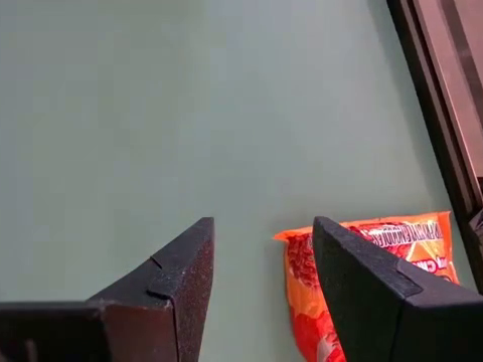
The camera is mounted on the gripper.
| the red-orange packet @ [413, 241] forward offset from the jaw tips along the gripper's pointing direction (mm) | 132 |
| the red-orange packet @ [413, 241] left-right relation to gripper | right |
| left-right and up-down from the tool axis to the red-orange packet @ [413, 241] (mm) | 126 right, 81 down |
